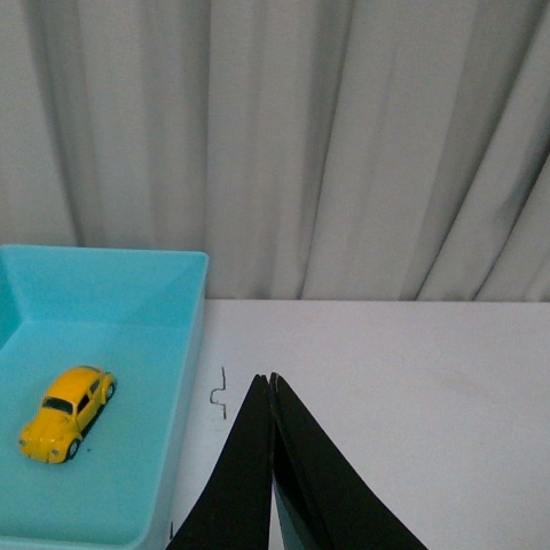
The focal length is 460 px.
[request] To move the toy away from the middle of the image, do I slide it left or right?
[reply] Left.
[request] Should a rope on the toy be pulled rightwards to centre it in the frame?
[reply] Yes.
